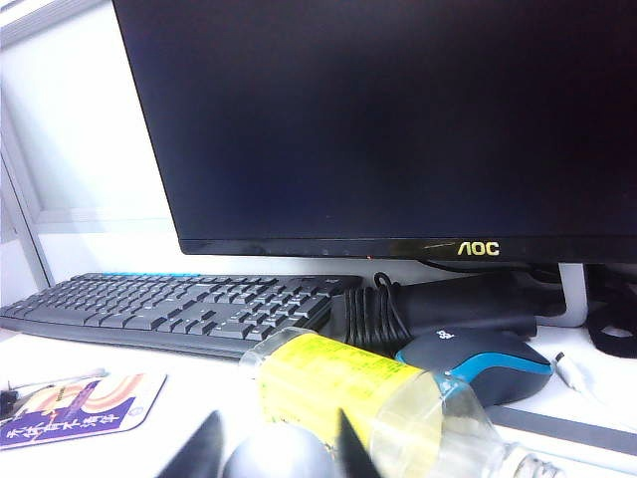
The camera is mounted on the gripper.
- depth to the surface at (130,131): 21.8 in.
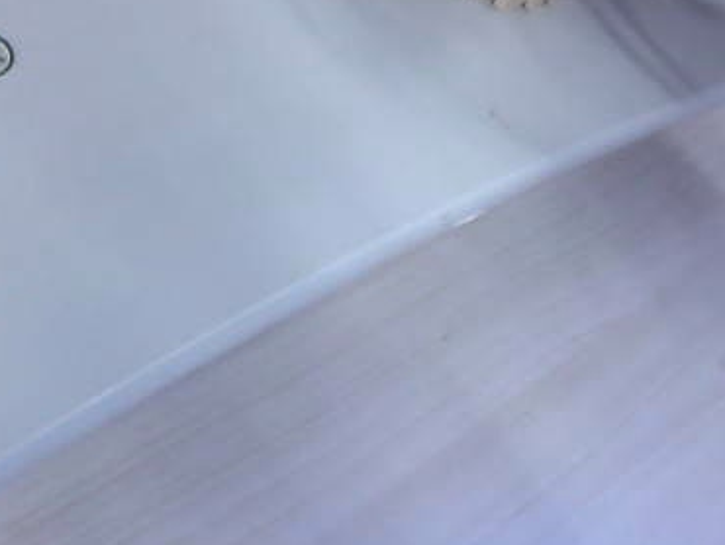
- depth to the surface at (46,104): 9.9 in.
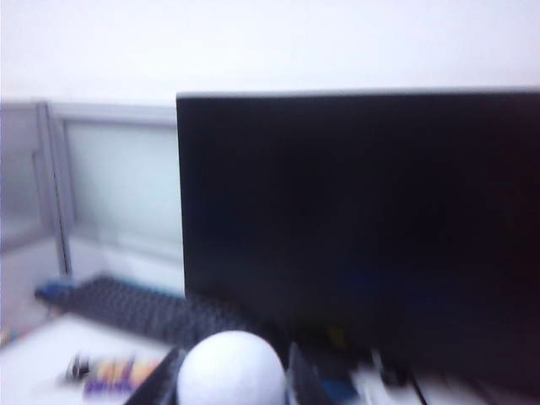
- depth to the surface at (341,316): 20.2 in.
